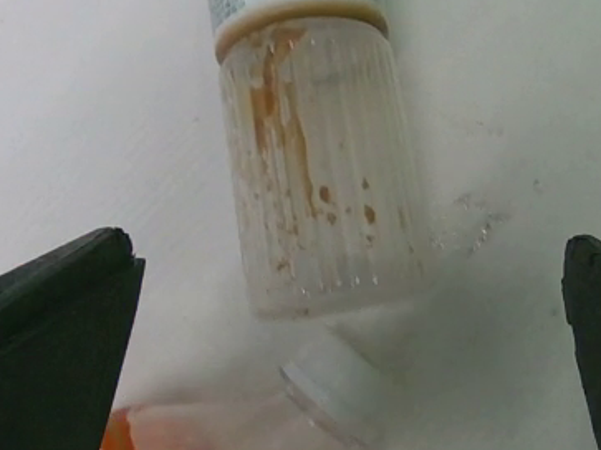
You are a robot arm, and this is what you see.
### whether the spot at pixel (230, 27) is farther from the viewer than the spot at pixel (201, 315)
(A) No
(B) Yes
(A) No

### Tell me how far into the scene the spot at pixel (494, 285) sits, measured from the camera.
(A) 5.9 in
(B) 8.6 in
(B) 8.6 in

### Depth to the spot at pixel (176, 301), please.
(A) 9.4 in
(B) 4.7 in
(A) 9.4 in

